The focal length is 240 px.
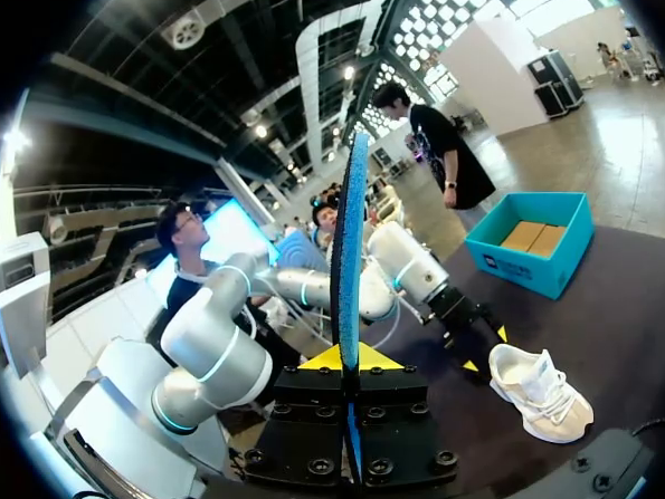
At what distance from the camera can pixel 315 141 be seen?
6.904 metres

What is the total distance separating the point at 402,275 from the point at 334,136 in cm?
754.1

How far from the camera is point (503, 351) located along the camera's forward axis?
0.338m

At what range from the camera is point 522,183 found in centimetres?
231.5

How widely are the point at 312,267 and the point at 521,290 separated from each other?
292.7cm

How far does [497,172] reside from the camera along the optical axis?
3104 mm

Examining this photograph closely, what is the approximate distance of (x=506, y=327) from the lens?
466mm

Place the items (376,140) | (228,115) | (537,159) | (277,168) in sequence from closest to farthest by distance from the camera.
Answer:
(537,159)
(228,115)
(376,140)
(277,168)

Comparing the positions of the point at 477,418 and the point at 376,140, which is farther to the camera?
the point at 376,140

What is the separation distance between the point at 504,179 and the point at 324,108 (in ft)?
19.421

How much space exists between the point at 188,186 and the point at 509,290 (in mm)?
7340

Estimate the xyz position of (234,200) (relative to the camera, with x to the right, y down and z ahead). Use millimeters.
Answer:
(-832, -415, 1833)

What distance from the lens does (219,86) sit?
3609 mm

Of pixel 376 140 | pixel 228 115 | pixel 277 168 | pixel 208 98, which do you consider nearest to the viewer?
pixel 208 98

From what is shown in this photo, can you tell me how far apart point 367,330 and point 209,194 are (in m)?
6.900

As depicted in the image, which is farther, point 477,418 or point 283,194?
point 283,194

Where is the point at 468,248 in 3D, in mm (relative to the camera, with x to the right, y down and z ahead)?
(463, -7, 706)

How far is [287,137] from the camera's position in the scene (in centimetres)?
701.4

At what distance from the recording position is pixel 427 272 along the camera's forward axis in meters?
0.450

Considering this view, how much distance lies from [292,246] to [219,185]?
4550 mm

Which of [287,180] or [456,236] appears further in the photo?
[287,180]

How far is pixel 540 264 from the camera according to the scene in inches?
15.35

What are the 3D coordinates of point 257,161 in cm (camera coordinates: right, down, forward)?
(-244.2, -283.5, 694.6)
